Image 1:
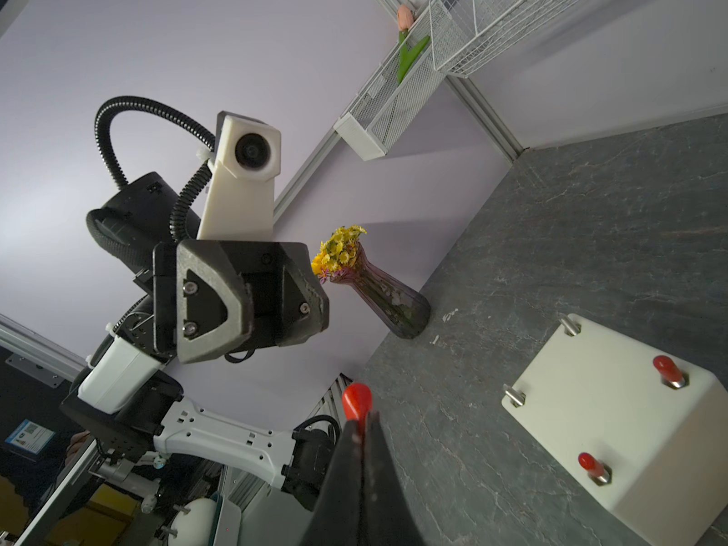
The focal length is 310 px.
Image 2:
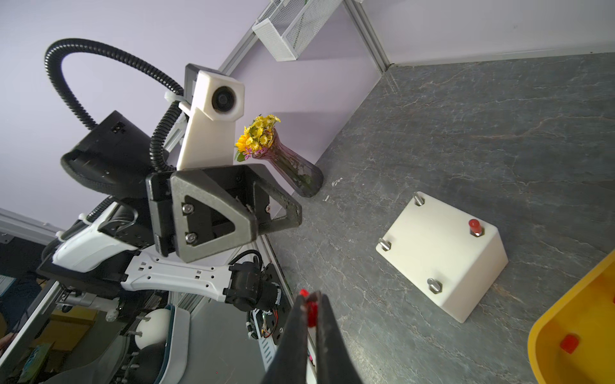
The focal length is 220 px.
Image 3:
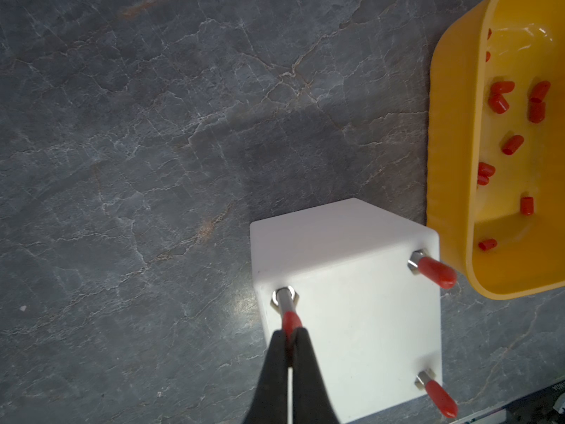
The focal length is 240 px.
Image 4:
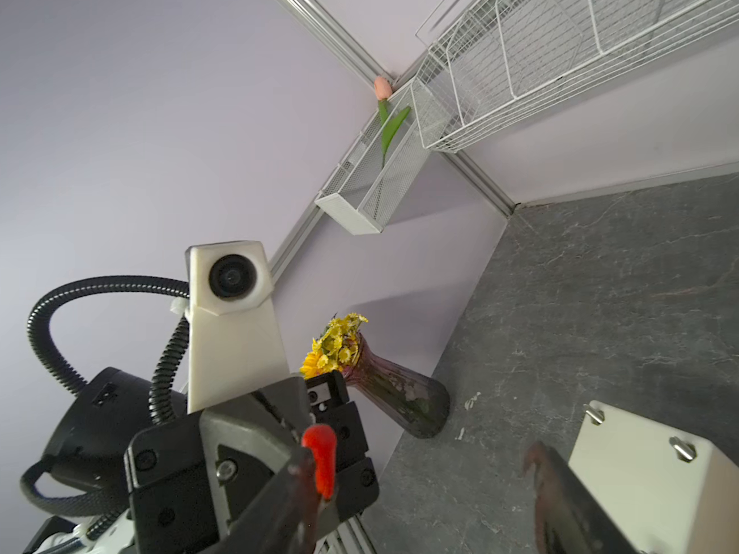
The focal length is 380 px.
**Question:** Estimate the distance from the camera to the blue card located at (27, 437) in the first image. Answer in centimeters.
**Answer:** 67cm

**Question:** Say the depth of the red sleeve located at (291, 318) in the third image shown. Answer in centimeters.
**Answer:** 10cm

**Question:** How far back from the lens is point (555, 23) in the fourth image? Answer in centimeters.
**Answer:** 48cm

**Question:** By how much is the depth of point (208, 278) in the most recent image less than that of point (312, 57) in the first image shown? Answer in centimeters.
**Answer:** 48cm

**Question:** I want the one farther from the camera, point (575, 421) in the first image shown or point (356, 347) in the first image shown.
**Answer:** point (356, 347) in the first image shown

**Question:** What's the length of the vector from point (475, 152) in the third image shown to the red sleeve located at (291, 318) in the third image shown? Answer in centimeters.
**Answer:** 18cm

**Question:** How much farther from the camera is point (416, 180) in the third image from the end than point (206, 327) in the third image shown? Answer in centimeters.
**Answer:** 23cm

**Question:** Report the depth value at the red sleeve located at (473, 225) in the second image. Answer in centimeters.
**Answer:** 25cm

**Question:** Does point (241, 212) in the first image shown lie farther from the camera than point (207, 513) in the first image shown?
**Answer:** no

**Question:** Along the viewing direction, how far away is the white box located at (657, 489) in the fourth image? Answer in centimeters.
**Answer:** 28cm

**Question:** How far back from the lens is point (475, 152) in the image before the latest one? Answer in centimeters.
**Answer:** 18cm

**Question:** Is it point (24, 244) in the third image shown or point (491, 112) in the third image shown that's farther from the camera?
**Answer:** point (491, 112) in the third image shown

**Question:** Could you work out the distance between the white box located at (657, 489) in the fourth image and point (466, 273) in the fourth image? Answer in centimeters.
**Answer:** 62cm

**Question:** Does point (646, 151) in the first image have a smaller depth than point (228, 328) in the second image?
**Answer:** yes

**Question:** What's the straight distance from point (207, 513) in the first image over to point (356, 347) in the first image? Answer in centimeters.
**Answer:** 50cm

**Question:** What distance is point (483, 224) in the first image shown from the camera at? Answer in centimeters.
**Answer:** 71cm

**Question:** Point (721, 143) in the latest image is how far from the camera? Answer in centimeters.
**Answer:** 46cm

